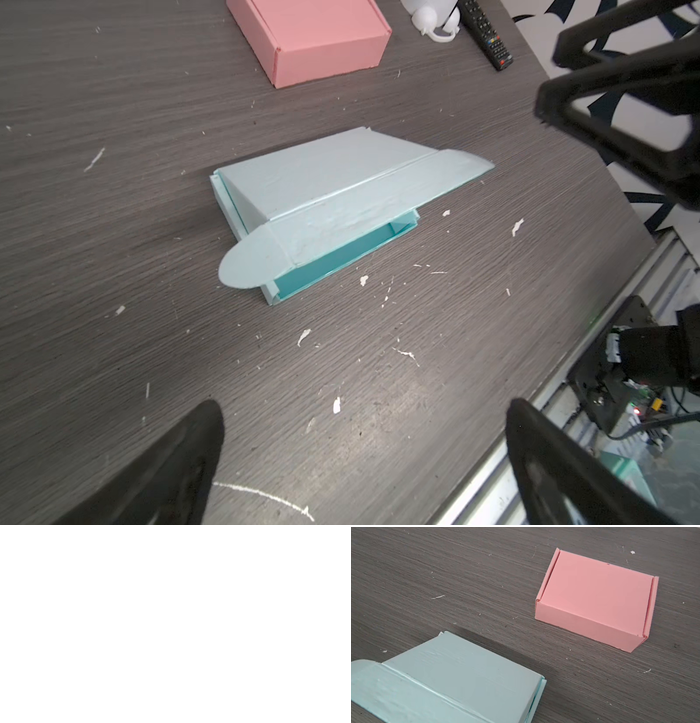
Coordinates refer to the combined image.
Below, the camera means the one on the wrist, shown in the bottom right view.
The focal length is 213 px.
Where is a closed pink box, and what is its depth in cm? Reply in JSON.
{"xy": [593, 598], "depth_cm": 30.0}
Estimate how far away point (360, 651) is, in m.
0.343
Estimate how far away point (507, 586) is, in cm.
37.6
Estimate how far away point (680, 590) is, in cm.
34.7
